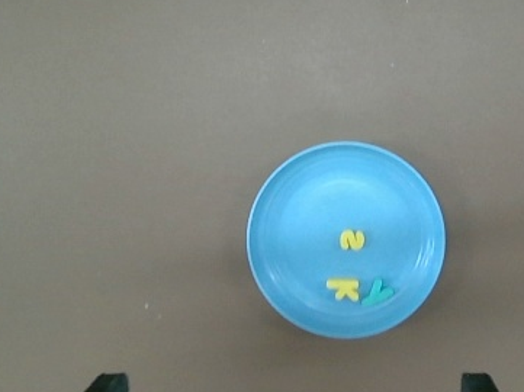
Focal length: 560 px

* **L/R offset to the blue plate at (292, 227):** Left 0.03 m
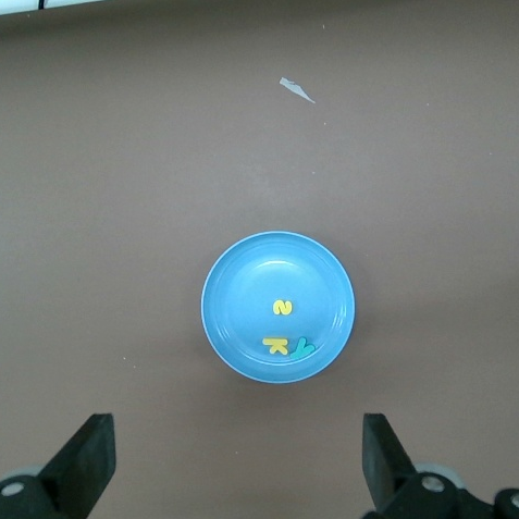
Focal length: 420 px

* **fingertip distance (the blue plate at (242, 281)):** 0.40 m
